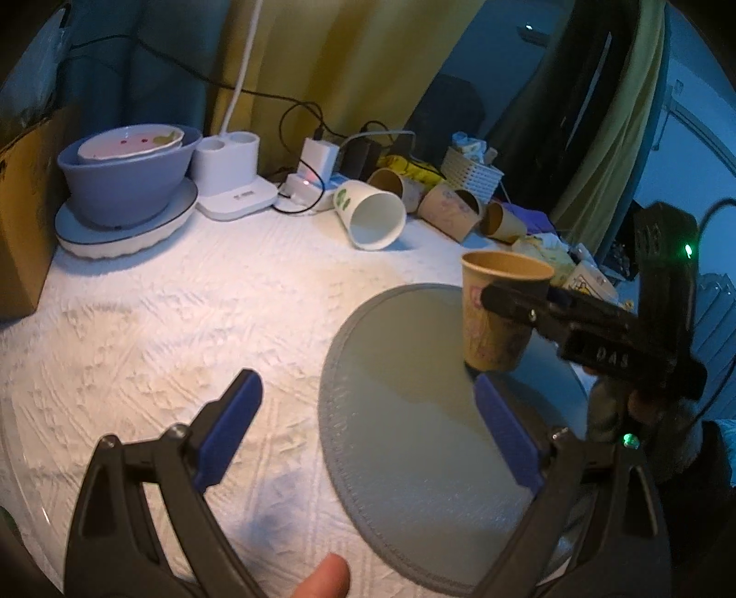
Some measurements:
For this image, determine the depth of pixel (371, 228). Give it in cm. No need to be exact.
32cm
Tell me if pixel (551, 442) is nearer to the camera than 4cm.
No
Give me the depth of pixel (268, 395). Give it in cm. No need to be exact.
16cm
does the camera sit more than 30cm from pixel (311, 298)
No
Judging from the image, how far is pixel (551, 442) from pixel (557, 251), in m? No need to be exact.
0.48m
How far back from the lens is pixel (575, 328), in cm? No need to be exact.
11cm
